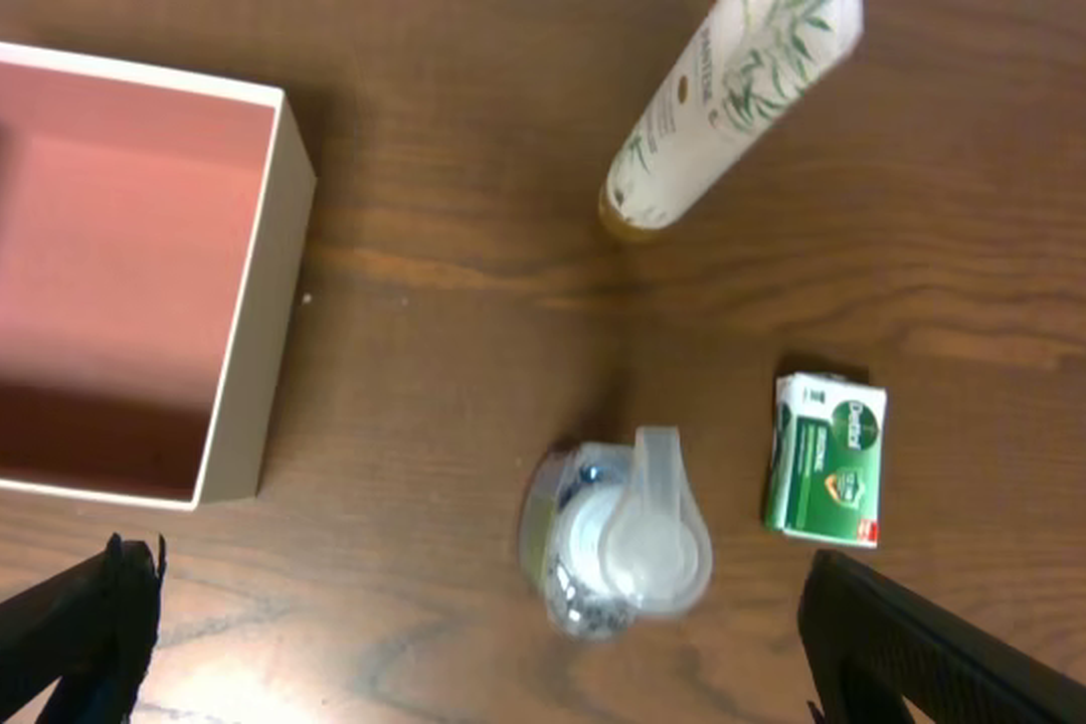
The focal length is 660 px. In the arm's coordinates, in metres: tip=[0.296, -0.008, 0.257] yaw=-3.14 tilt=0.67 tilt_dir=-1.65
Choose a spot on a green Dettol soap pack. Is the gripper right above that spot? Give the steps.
Green Dettol soap pack: pixel (825, 475)
Going straight down, the gripper lands at: (445, 539)
Gap right in the image ≈ 0.199 m
Gap up in the image ≈ 0.034 m
Image right, in the arm's axes = (cos(yaw), sin(yaw)) = (cos(-3.14), sin(-3.14)) = (-1.000, -0.002)
Image up, in the arm's axes = (-sin(yaw), cos(yaw)) = (0.002, -1.000)
Move = gap right · image right + gap up · image up = 0.199 · (-1.000, -0.002) + 0.034 · (0.002, -1.000) = (-0.199, -0.034) m
Target = tip + move = (0.296, -0.008) + (-0.199, -0.034) = (0.097, -0.042) m
Distance to move = √((-0.199)² + (-0.034)²) = 0.202 m
Lined up (within 0.02 m)? 0.202 ≥ 0.02, so no
